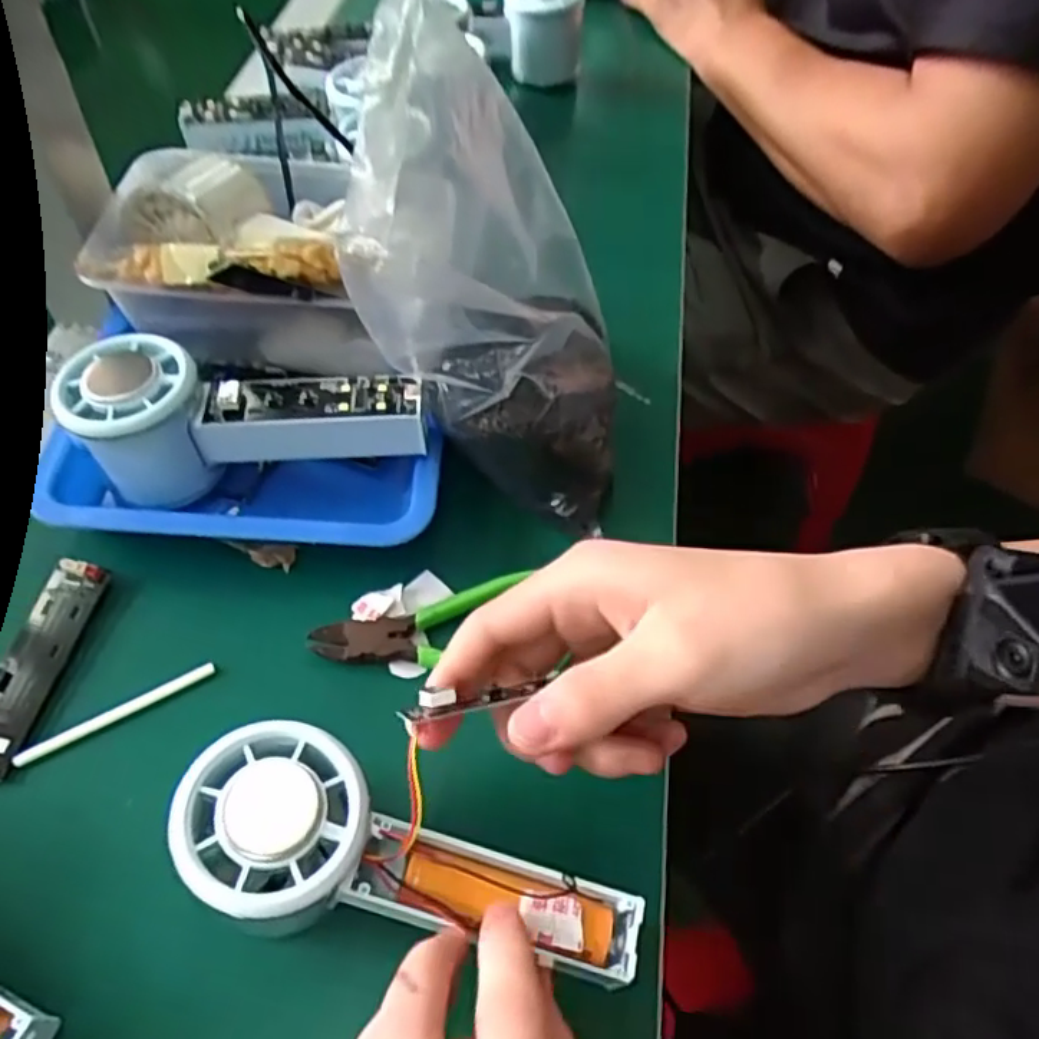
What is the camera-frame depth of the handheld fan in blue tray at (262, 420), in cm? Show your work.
Opposite edges: (55, 420), (425, 420)
True size across the line of sight ≈ 16.8 cm
Apparent size = 425 - 55 = 370 px
Focal length ≈ 800 px
Distance from the camera = focal length · true size / apparent size = 800 · 16.8 / 370 = 36.3 cm
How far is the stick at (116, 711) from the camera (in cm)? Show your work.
Opposite edges: (12, 764), (215, 667)
True size across the line of sight ≈ 8.9 cm
Apparent size = √((215 - 12)² + (764 - 667)²) = 225 px
Distance from the camera = focal length · true size / apparent size = 800 · 8.9 / 225 = 31.6 cm
